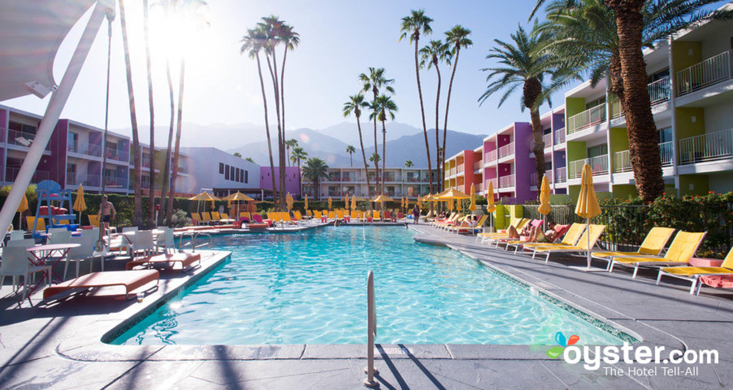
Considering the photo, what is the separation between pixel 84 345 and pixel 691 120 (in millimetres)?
18886

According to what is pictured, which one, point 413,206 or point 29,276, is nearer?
point 29,276

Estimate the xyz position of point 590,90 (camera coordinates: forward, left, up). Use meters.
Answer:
(19.78, -12.15, 5.69)

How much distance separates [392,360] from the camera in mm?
3268

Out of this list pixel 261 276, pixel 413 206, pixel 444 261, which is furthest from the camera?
pixel 413 206

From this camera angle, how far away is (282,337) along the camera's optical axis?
4.87 m

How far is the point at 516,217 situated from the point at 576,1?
935cm

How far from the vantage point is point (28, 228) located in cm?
1395

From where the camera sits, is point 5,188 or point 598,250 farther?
point 5,188

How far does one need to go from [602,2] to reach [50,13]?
15.9 m

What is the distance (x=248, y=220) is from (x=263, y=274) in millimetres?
15984

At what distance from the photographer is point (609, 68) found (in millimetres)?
15859

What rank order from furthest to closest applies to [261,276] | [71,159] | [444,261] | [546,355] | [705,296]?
[71,159] > [444,261] > [261,276] > [705,296] > [546,355]

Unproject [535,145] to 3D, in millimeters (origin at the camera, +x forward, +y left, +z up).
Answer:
(18031, -8337, 2469)

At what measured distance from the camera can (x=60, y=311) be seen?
4758 millimetres

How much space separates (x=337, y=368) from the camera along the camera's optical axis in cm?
307

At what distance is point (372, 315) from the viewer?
2.90 m

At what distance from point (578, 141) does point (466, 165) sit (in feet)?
56.9

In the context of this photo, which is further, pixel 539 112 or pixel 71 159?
pixel 71 159

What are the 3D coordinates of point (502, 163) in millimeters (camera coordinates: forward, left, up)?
(31875, -11911, 2735)

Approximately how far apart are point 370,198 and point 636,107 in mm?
30679

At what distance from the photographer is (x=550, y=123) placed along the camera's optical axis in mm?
26438

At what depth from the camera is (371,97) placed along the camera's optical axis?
124 ft
